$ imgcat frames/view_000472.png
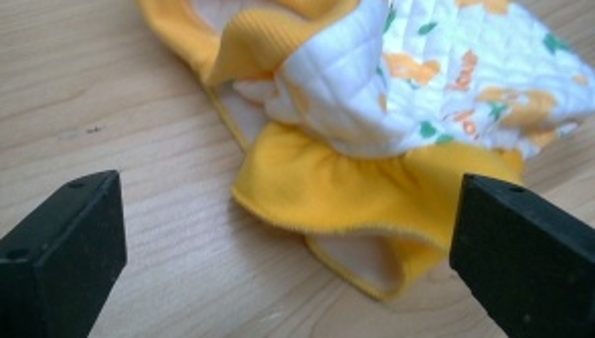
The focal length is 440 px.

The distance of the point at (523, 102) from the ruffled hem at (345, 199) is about 0.079 metres.
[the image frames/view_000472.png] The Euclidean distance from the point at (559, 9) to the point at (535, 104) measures 0.145 metres.
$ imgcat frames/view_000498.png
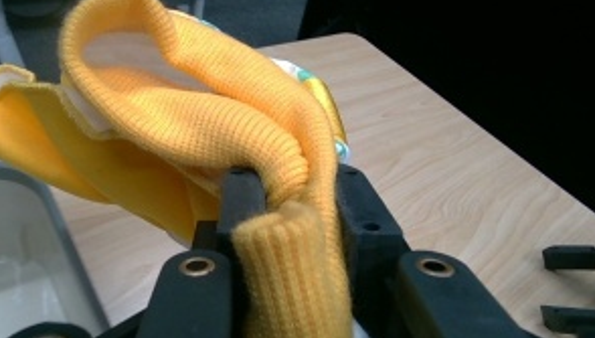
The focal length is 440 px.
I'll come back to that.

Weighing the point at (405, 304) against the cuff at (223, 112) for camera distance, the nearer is the point at (405, 304).
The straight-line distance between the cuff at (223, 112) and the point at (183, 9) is 1.964 metres.
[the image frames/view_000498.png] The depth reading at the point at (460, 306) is 0.065 metres.
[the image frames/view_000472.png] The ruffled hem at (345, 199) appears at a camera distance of 0.144 metres.
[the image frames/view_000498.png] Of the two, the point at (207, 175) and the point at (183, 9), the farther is the point at (183, 9).
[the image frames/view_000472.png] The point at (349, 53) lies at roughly 0.132 metres from the camera.
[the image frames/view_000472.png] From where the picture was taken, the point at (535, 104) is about 0.170 metres away.
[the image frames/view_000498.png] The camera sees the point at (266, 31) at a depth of 1.981 metres.
